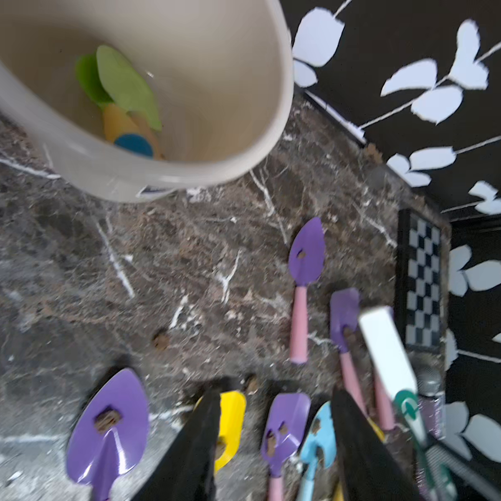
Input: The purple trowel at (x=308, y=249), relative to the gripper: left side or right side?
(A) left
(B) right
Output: (B)
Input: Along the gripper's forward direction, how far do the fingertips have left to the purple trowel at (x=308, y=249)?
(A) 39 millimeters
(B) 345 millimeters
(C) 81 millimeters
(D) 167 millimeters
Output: (B)
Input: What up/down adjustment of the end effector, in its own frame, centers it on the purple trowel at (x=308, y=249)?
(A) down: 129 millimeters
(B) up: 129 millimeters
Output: (A)
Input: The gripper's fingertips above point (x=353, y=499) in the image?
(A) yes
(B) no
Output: (A)
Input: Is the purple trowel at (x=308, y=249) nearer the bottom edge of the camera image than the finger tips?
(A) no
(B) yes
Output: (A)
